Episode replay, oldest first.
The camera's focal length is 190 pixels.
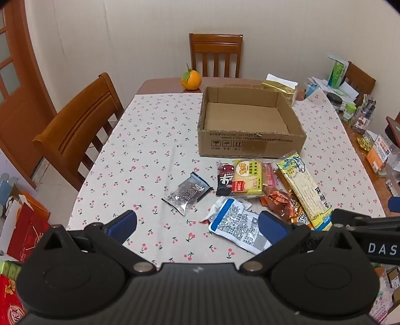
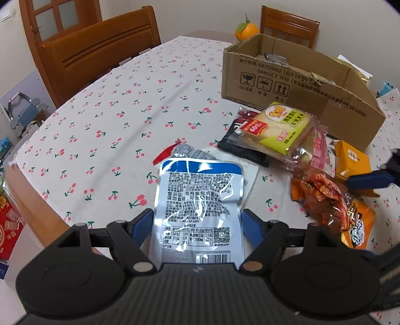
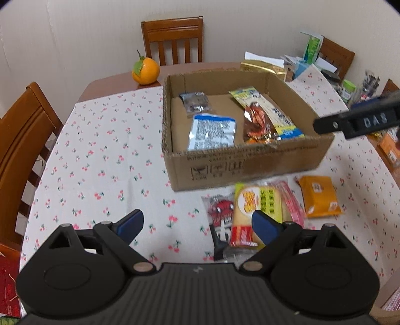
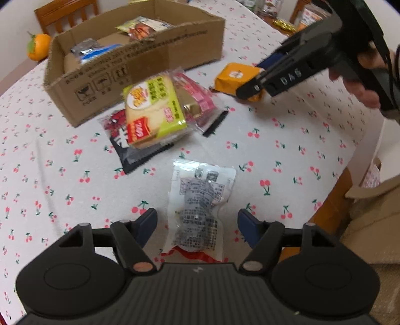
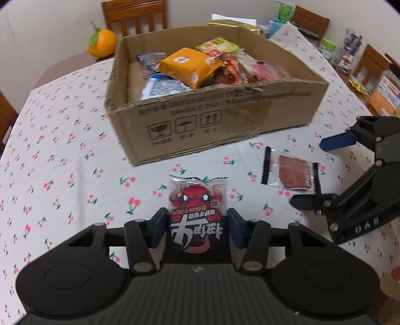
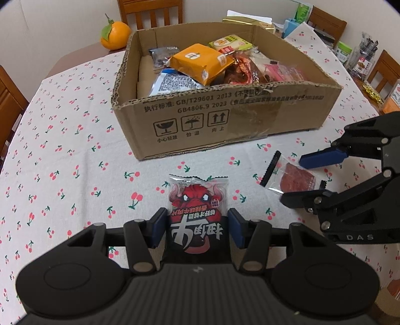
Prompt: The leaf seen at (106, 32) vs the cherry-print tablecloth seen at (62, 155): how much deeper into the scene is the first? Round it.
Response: 12 cm

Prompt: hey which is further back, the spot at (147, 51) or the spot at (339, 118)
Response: the spot at (147, 51)

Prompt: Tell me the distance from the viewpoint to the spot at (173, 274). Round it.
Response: 6 cm

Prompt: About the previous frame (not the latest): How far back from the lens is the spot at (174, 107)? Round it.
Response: 14 cm

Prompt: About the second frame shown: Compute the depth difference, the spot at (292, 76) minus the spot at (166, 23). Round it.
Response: -100 cm

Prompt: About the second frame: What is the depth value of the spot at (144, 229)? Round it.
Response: 12 cm

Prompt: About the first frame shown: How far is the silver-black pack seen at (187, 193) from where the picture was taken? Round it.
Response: 35 cm

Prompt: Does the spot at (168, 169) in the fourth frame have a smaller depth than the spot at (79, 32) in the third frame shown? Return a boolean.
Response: true

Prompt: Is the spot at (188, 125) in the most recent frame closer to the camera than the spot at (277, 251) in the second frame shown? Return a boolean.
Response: false

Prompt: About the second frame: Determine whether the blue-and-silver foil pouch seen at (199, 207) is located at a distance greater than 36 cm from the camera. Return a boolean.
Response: false

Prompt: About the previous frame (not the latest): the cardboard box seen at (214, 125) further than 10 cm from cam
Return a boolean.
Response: true

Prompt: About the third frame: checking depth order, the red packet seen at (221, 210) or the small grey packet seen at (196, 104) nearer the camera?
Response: the red packet

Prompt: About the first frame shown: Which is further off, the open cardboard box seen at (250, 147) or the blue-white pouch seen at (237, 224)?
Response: the open cardboard box

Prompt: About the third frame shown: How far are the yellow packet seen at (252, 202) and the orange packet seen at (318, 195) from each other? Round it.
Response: 11 cm

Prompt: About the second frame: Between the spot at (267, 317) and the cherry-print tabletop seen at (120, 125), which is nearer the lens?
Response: the spot at (267, 317)

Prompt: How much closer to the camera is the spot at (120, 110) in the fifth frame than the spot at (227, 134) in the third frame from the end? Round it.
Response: 8 cm

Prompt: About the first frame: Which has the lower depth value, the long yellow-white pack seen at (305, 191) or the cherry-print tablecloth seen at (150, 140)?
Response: the long yellow-white pack

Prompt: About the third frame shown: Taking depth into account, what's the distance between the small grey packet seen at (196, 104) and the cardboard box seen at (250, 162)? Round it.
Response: 18 cm

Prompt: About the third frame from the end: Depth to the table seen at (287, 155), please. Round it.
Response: 20 cm

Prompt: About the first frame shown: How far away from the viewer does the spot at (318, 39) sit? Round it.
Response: 97 cm

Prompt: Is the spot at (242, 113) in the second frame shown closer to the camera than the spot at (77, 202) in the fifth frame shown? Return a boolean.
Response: false

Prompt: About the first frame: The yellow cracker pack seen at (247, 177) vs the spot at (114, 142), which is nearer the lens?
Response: the yellow cracker pack seen at (247, 177)

